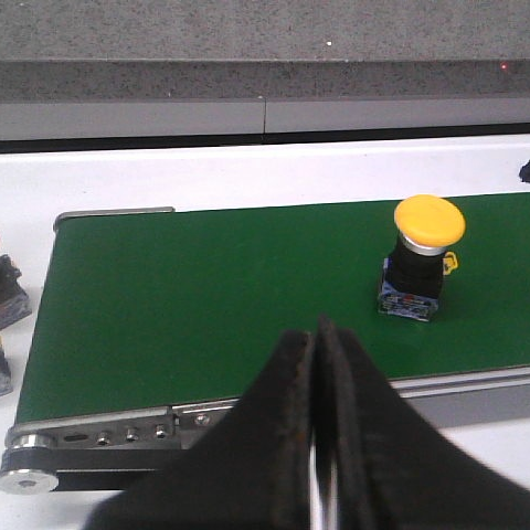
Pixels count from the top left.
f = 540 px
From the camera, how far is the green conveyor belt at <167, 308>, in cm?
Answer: 32.7 cm
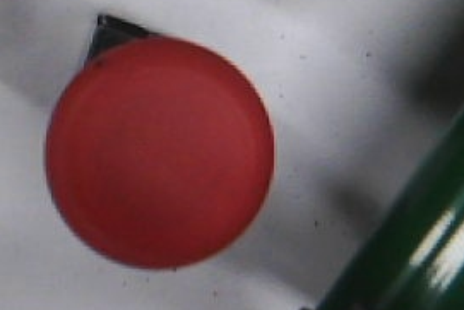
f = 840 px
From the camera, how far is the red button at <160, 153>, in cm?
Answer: 13.8 cm
